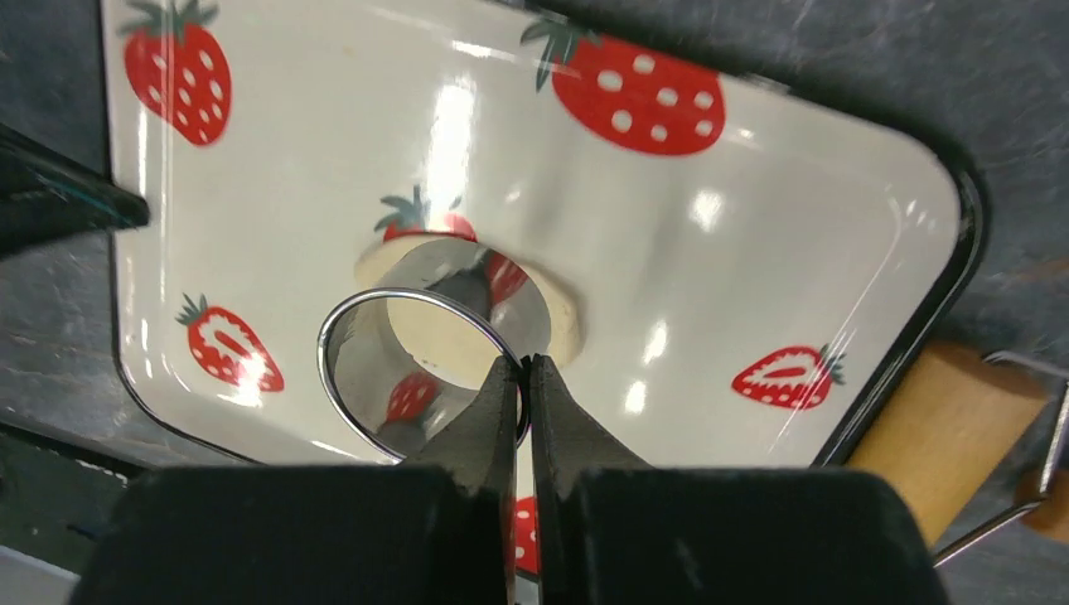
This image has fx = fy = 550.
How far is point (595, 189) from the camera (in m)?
0.223
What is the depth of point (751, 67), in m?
0.197
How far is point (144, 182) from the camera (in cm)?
26.5
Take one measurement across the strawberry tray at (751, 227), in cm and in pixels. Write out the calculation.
Real size: about 37.4 cm
Edge pixels: (137, 229), (977, 236)
Size in the image = sqrt((977 - 137)^2 + (236 - 229)^2) = 840 px
